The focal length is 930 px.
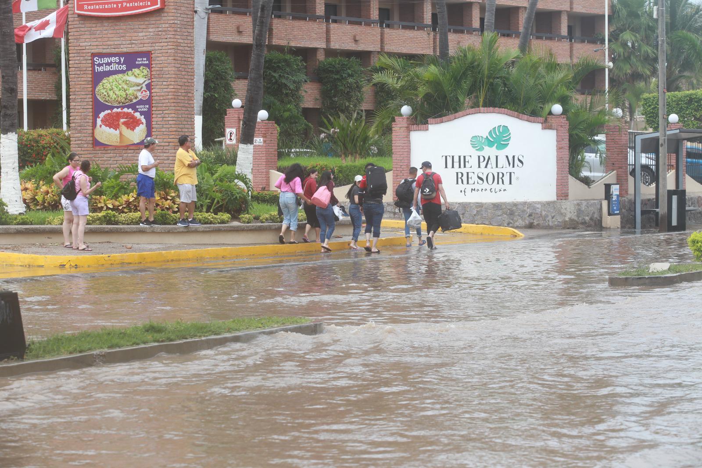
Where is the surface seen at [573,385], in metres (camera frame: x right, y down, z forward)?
(1.65, 1.12, 6.94)

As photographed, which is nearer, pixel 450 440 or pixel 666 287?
pixel 450 440

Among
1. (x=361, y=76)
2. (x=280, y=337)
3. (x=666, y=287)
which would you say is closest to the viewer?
(x=280, y=337)

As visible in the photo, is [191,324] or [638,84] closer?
[191,324]

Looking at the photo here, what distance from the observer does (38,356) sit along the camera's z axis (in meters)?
7.37

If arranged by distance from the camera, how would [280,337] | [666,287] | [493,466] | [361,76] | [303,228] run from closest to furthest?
[493,466], [280,337], [666,287], [303,228], [361,76]

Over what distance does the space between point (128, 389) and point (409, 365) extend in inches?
89.1

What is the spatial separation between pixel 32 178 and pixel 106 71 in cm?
311

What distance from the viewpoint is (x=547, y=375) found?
287 inches

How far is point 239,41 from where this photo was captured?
4522cm

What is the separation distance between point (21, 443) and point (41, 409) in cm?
78

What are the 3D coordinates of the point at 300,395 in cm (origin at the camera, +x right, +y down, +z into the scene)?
(-36, 115, 667)

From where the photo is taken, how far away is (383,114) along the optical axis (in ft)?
100

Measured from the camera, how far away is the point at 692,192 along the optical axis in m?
32.2

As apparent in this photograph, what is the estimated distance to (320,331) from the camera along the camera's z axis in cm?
905

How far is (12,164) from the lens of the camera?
738 inches

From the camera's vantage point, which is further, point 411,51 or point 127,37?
point 411,51

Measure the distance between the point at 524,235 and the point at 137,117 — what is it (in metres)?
10.0

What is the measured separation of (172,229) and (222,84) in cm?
2480

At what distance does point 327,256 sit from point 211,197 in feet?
11.5

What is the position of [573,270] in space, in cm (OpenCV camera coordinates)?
(354, 58, 1488)

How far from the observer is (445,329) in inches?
365

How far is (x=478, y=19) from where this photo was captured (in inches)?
2178
